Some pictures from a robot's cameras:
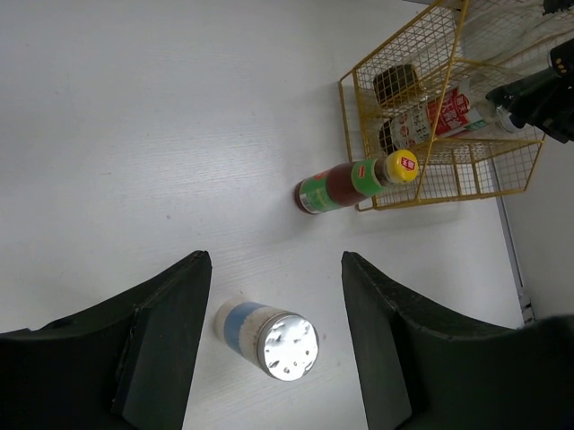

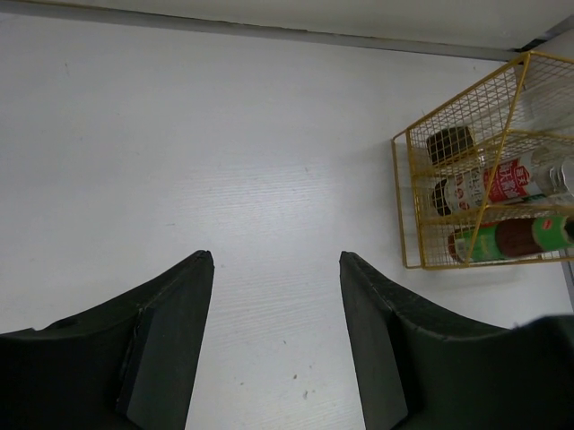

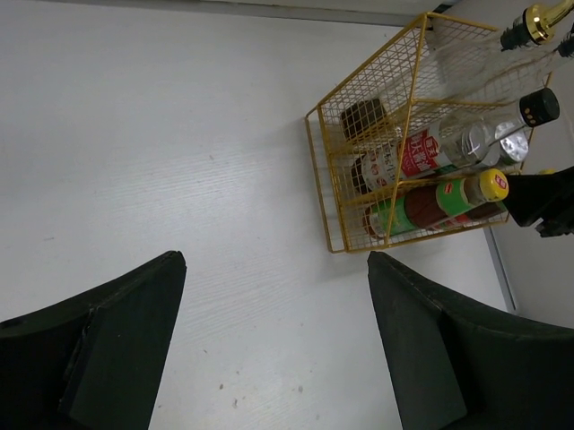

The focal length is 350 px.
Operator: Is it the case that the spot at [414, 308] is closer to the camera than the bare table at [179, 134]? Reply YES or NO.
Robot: YES
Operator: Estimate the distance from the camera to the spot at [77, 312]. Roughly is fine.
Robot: ~8 centimetres
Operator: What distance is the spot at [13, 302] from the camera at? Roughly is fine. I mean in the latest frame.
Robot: ~34 centimetres
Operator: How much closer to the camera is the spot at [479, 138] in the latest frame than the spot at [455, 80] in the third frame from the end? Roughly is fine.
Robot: 6 centimetres
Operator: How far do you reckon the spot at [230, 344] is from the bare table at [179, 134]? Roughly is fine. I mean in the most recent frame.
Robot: ~27 centimetres
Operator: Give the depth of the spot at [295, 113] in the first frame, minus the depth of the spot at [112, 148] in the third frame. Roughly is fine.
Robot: 11 centimetres
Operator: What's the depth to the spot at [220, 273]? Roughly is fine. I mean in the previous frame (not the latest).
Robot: ~45 centimetres
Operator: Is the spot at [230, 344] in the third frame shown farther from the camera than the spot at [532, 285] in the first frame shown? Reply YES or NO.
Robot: NO
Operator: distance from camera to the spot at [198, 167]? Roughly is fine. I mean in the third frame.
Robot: ~45 centimetres
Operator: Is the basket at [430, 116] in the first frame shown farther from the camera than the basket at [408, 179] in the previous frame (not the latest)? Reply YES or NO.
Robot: NO
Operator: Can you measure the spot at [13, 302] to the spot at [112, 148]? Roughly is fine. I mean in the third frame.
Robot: ~19 centimetres
